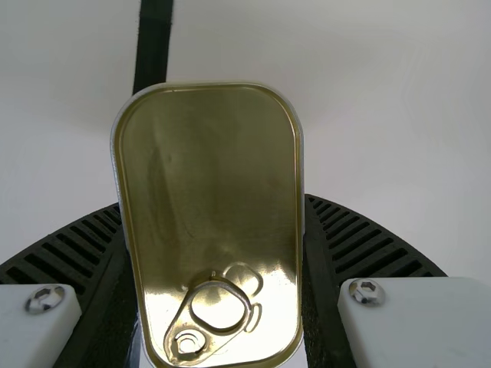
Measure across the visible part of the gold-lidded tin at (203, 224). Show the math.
Real span ≈ 5.3 cm
Edge pixels: (123, 224), (302, 224)
Span in the image = 302 - 123 = 179 px
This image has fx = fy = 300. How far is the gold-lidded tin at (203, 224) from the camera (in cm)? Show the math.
Distance from the camera = focal length * real span / span in the image = 300 * 5.3 / 179 = 8.9 cm
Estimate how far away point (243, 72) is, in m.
0.19
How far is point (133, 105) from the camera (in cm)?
8.3
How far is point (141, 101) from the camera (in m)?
0.08
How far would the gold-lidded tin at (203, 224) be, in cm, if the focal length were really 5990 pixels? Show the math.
Distance from the camera = focal length * real span / span in the image = 5990 * 5.3 / 179 = 177.4 cm
